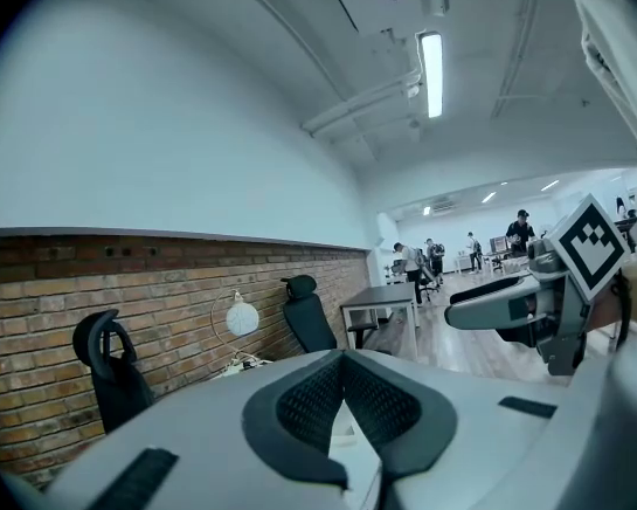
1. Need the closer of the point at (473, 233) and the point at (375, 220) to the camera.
The point at (375, 220)
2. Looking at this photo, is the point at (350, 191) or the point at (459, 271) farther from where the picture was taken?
The point at (459, 271)
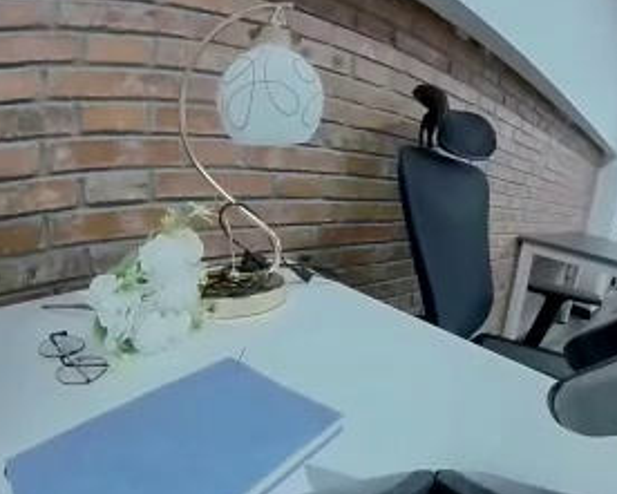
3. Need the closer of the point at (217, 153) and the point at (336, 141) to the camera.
The point at (217, 153)
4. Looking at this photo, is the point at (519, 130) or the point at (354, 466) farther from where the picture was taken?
The point at (519, 130)
